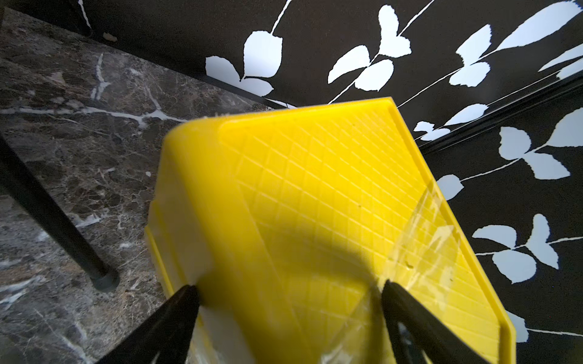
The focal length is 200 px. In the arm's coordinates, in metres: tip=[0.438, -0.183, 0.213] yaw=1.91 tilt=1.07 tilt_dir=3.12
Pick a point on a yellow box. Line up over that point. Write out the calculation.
Yellow box: at (298, 207)
Going straight down, the gripper lands at: (286, 291)
Error right in the image: about -0.008 m, after correcting for the viewing angle (in raw pixels, the point is right of the landing spot)
Error up in the image: about 0.031 m
Image right, in the arm's axes = (cos(yaw), sin(yaw)) = (cos(1.91), sin(1.91)) = (-0.333, 0.943)
Image up, in the arm's axes = (-sin(yaw), cos(yaw)) = (-0.943, -0.333)
Move = error right * image right + error up * image up = -0.008 * (-0.333, 0.943) + 0.031 * (-0.943, -0.333) = (-0.027, -0.018) m
New position = tip + move = (0.438, -0.183) + (-0.027, -0.018) = (0.411, -0.201) m
Distance to move = sqrt((-0.027)^2 + (-0.018)^2) = 0.032 m
Lined up before the move (within 0.02 m)? 0.032 >= 0.02, so no
